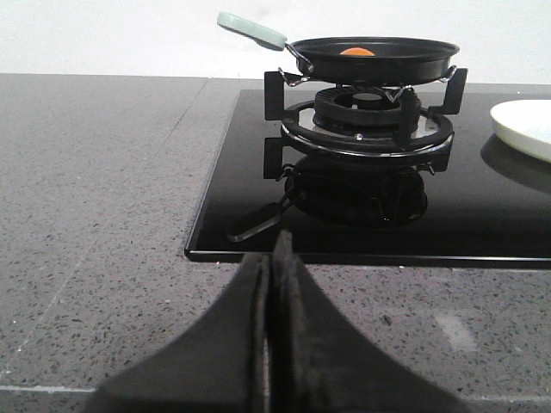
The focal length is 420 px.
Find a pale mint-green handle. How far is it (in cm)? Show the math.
Position in the image: (251, 29)
Edge pixels: (218, 17), (285, 46)
Apparent size = √((285 - 218)² + (46 - 17)²) = 73 px
Real size ≈ 6.3 cm
Distance from the camera = focal length × real size / apparent size = 420 × 6.3 / 73 = 36.2 cm
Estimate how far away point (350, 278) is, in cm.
23.6
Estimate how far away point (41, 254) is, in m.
0.25
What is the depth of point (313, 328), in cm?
7.1
